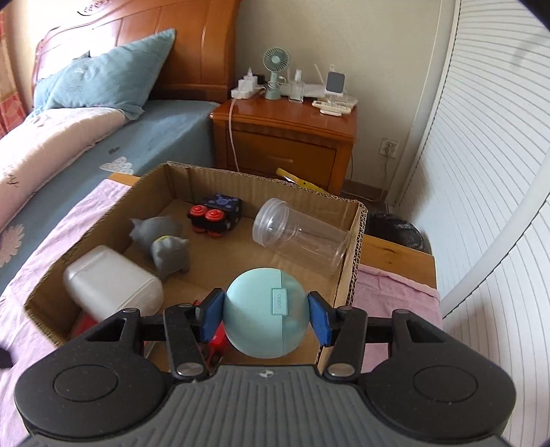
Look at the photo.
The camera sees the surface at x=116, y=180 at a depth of 39 centimetres.
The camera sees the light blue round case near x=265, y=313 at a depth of 12 centimetres.
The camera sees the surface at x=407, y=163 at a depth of 103 centimetres.
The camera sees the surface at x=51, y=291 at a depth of 17 centimetres.
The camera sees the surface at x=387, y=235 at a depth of 76 centimetres.
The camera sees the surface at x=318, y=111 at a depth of 81 centimetres.
